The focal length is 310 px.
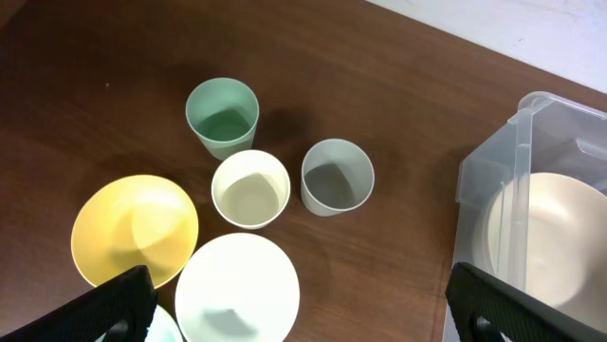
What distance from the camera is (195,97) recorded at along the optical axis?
334 mm

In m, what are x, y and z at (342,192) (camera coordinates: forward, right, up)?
(0.397, 0.049, -0.026)

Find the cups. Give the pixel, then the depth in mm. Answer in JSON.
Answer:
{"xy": [248, 188], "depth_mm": 374}

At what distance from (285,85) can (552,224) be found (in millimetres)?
406

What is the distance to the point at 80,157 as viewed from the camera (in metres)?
0.375

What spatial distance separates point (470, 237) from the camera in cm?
36.0

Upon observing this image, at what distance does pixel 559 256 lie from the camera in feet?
1.299

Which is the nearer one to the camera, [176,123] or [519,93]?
[176,123]

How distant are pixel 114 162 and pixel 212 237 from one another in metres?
0.156

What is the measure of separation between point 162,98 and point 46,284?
252mm

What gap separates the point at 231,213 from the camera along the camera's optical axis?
1.202 feet

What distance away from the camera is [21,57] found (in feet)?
1.351

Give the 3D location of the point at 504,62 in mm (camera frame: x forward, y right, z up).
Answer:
(521, 341, 187)

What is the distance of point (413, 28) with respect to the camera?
0.520 m

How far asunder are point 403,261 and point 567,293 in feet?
0.705

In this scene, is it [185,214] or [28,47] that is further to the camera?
[28,47]

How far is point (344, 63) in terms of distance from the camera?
1.561 feet

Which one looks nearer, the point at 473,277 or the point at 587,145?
the point at 473,277
